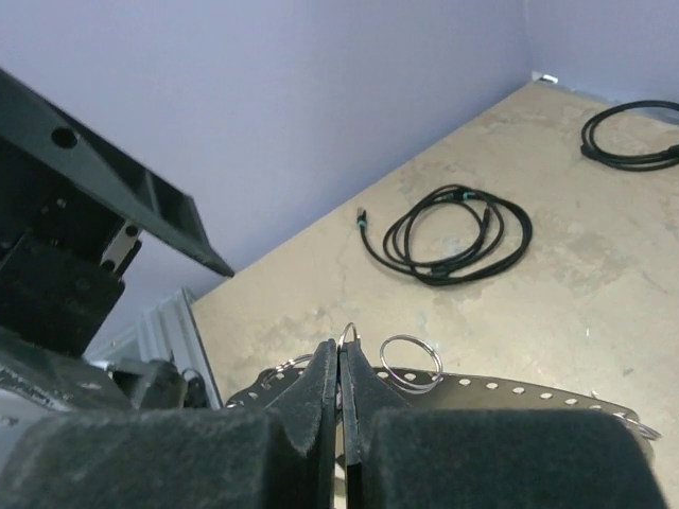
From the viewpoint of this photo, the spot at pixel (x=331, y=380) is 4 in away.
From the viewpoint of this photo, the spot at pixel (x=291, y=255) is 29 in away.
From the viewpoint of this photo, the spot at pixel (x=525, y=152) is 27 in away.
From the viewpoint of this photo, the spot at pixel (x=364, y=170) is 31 in away.
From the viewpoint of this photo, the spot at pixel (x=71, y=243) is 8 in away.
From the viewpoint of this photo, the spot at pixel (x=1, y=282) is 8 in away.
